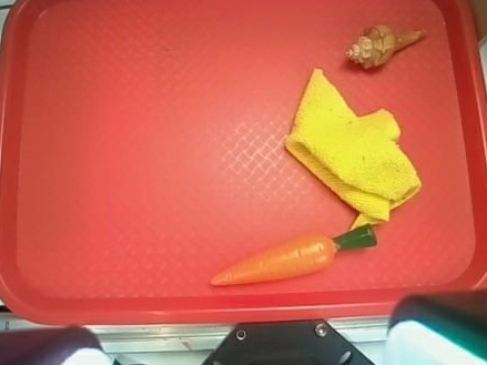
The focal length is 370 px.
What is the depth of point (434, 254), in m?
0.297
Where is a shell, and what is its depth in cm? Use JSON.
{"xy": [382, 46], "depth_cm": 29.4}
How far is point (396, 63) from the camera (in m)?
0.316
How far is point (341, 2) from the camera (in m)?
0.322
